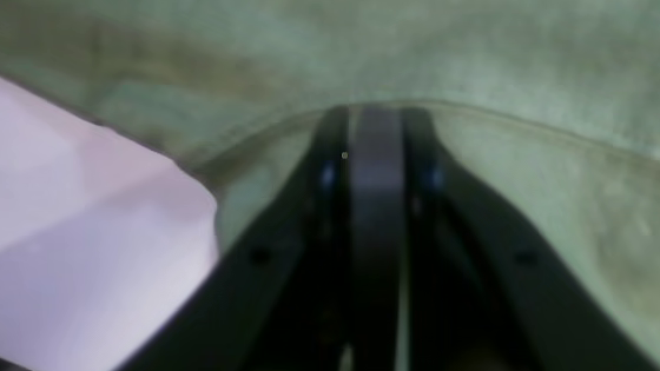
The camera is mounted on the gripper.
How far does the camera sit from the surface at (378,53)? The camera sees the surface at (378,53) at a depth of 168 millimeters.
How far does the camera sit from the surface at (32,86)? The camera sees the surface at (32,86) at a depth of 188 millimeters.
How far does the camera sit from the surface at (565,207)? The camera sees the surface at (565,207) at a depth of 162 millimeters.
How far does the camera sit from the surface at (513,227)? The camera sees the surface at (513,227) at a depth of 86 millimeters.
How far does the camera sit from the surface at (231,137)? The camera sees the surface at (231,137) at a depth of 176 millimeters.
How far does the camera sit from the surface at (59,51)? The camera sees the surface at (59,51) at a depth of 185 millimeters.
